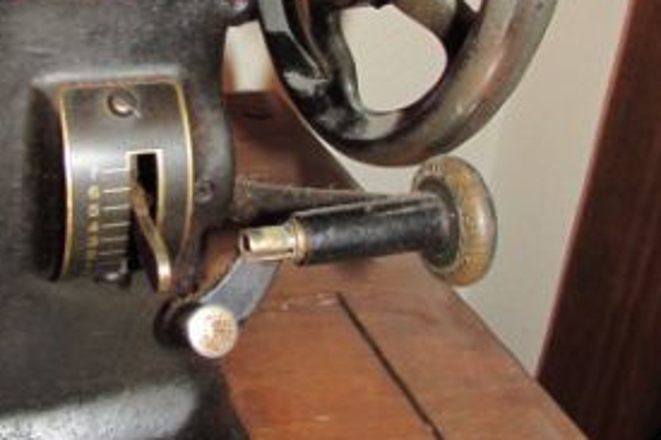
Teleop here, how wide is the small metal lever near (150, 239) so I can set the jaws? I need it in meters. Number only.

0.006

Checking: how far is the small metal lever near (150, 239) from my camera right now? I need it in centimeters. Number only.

28.8

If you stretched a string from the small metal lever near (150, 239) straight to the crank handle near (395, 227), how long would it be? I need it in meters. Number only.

0.054

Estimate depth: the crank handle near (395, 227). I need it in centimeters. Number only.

30.2

